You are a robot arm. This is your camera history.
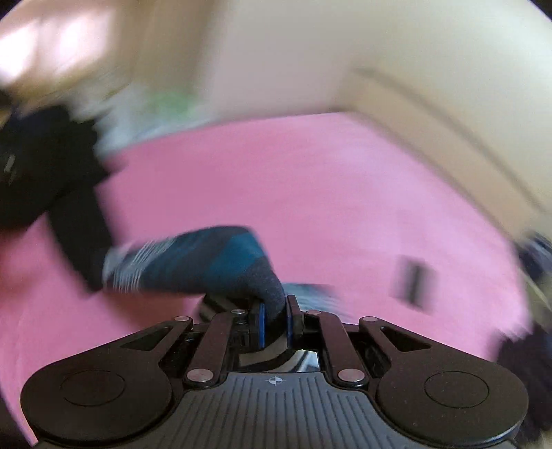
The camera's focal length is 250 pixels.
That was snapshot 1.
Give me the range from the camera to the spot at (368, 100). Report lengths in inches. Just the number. 55.3
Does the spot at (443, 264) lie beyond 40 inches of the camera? no
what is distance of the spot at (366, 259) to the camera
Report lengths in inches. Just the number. 23.1
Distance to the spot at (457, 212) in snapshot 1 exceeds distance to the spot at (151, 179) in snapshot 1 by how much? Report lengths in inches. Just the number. 20.3
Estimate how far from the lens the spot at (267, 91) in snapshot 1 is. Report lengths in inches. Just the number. 40.9
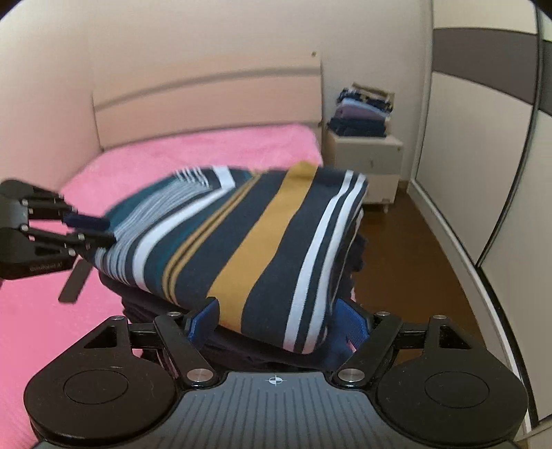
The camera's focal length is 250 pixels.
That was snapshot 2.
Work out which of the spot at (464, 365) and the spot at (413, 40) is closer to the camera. spot at (464, 365)
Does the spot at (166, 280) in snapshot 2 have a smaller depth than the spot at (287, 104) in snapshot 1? yes
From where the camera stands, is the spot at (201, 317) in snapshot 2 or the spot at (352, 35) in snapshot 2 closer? spot at (201, 317) in snapshot 2
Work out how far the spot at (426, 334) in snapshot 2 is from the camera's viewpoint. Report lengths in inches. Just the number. 2.8
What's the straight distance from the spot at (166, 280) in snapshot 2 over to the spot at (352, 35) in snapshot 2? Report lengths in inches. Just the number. 60.5
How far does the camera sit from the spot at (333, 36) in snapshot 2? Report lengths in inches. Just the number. 41.8
